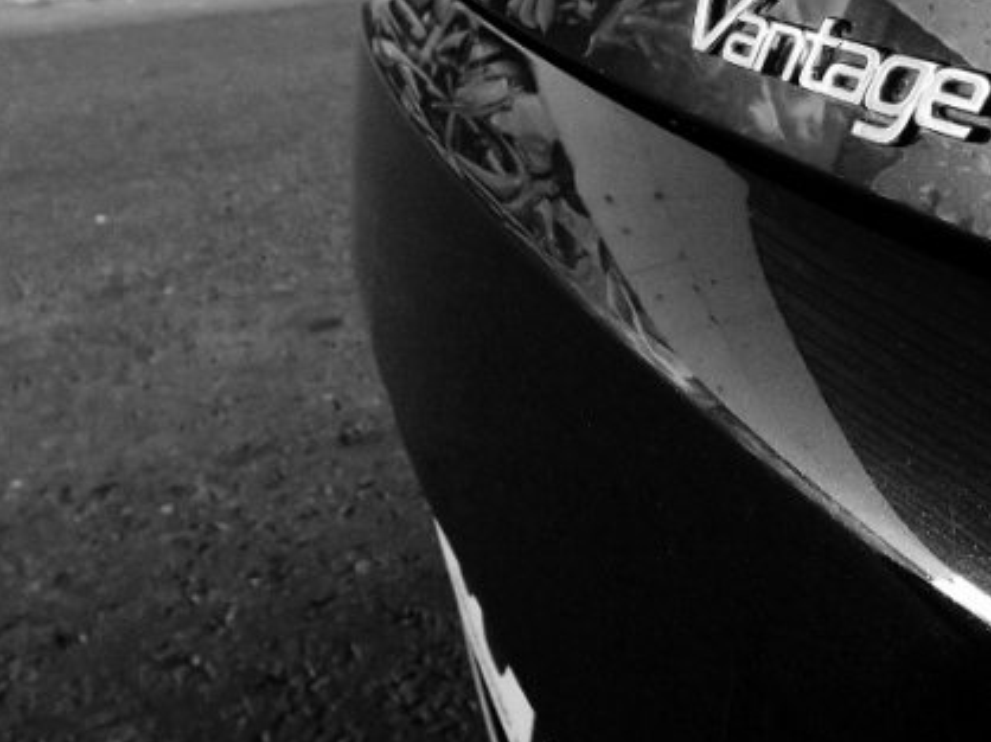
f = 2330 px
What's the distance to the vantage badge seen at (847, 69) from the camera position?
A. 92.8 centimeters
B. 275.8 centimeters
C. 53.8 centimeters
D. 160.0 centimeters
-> A. 92.8 centimeters
